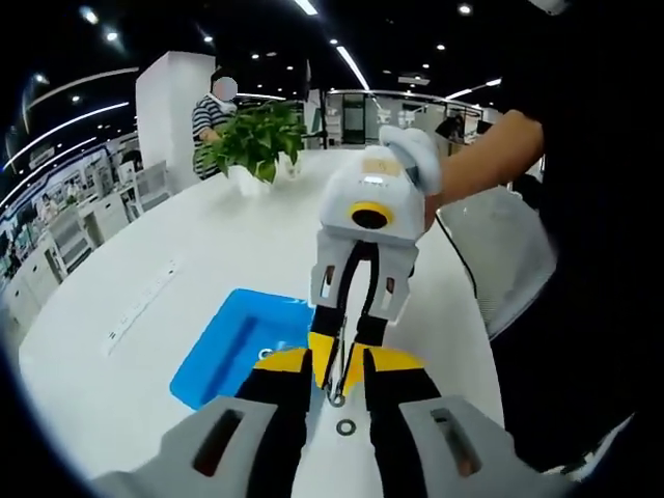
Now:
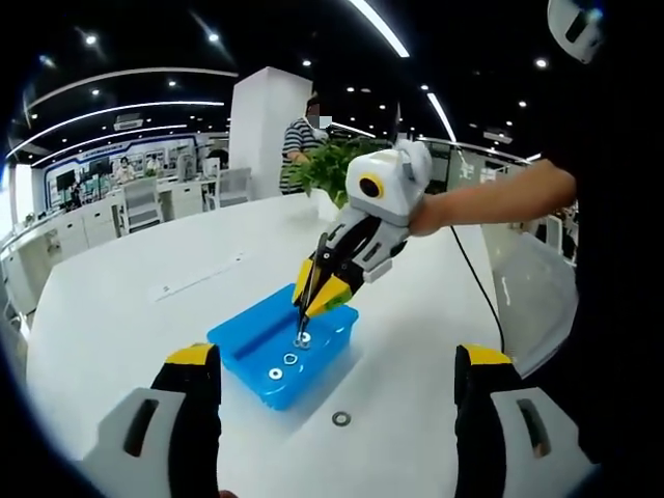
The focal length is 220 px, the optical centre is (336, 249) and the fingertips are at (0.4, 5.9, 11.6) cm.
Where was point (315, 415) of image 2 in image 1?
[318, 431]
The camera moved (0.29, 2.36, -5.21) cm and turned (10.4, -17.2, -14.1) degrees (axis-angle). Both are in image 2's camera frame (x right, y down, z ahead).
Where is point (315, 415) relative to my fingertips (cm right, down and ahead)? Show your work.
Same point in image 1: (318, 431)
Lens distortion: too large to triangulate
Depth ≈ 18.7 cm
Right of the camera ≈ -2.2 cm
Down from the camera ≈ 17.9 cm
Offset = (right, down, depth) - fingertips = (-2.2, 17.9, 18.7) - (0.4, 5.9, 11.6) = (-2.6, 12.0, 7.1) cm
If I closed now, would that point be between the fingertips? no
